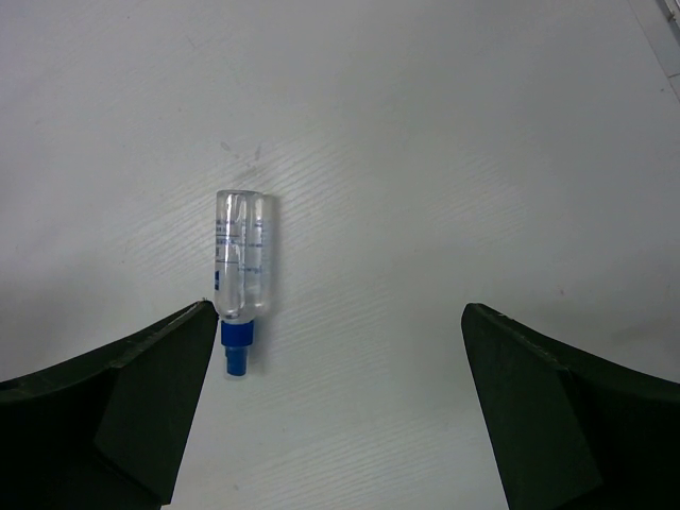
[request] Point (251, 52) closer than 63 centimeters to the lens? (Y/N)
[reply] Y
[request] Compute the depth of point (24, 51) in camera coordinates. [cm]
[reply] 34.4 centimeters
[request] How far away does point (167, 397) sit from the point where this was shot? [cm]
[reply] 11.1 centimeters
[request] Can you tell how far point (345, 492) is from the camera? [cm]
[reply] 29.5 centimeters
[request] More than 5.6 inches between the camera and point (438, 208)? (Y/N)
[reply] Y
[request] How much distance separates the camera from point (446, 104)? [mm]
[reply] 268 millimeters
